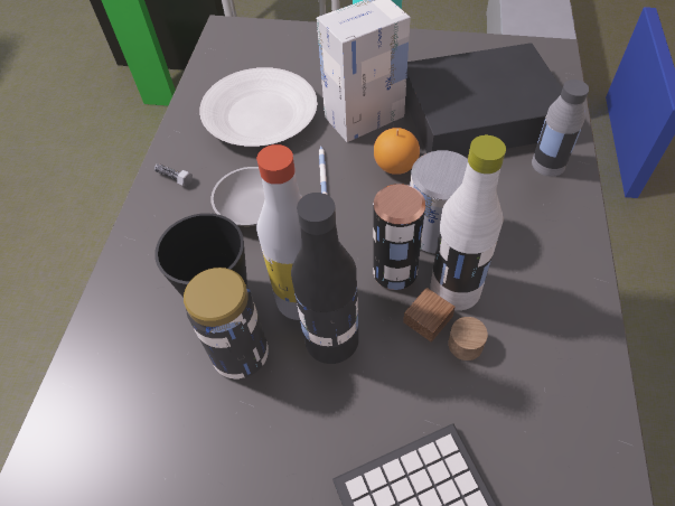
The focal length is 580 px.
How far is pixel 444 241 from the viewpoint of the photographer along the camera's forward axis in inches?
22.52

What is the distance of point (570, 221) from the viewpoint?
0.722m

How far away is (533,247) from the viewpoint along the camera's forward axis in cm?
70.1

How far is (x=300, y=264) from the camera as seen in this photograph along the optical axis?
506 mm

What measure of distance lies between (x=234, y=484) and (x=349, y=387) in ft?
0.476

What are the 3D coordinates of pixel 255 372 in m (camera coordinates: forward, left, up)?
(0.620, 0.086, -0.126)

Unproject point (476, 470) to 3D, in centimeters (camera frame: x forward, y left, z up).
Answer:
(54.2, -13.2, -20.7)

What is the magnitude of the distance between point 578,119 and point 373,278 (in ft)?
1.041

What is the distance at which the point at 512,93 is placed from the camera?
0.788 m

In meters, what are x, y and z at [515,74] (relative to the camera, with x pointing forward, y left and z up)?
(0.811, -0.256, 0.256)

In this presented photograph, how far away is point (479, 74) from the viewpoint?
0.814 meters

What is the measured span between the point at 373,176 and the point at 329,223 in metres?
0.340

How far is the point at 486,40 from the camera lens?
37.07 inches

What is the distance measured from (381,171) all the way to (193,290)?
1.137 ft

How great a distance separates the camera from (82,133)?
221.9 cm

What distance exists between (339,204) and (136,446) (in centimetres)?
36.6

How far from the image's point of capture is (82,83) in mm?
2388
